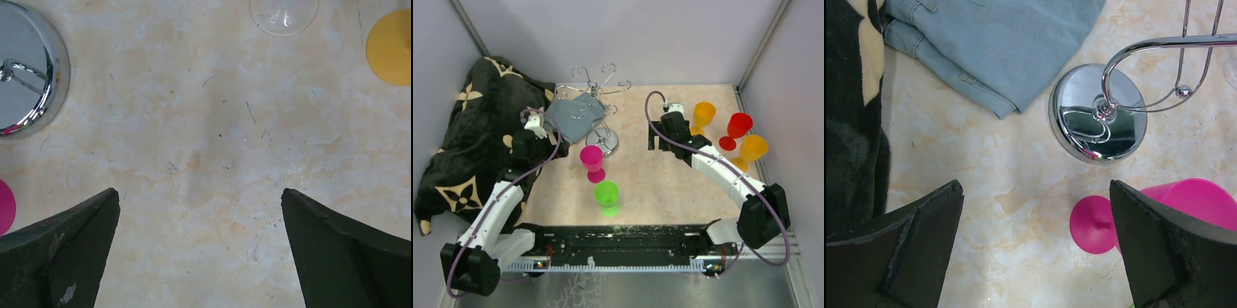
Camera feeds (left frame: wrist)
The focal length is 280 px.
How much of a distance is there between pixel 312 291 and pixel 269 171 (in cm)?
18.5

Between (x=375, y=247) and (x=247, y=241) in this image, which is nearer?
(x=375, y=247)

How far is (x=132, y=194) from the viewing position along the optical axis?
0.30 m

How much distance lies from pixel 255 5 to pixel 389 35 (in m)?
0.14

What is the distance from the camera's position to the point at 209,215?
295mm

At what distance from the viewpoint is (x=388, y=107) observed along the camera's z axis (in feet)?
0.90

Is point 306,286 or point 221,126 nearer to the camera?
point 306,286

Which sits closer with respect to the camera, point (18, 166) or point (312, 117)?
point (312, 117)

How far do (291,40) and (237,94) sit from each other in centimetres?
7.7

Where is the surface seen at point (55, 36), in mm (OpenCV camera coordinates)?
(-158, -123, 293)

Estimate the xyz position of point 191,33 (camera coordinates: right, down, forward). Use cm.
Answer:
(-1.4, -12.5, 29.2)

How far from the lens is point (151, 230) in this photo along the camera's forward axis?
301 mm

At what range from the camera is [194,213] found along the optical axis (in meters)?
0.30

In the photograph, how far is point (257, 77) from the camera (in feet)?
0.94

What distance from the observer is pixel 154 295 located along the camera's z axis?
30.2 cm

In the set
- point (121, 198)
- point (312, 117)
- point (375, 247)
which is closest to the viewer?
point (375, 247)

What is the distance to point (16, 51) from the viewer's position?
0.29 m

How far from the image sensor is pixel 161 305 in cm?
30.2

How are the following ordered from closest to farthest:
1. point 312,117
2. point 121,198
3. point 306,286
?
point 306,286
point 312,117
point 121,198

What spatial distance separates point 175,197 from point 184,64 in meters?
0.14

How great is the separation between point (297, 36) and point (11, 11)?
0.962 ft

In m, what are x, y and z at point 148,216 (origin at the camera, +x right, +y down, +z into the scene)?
(-0.061, 0.067, 0.301)

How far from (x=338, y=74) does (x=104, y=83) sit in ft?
0.80
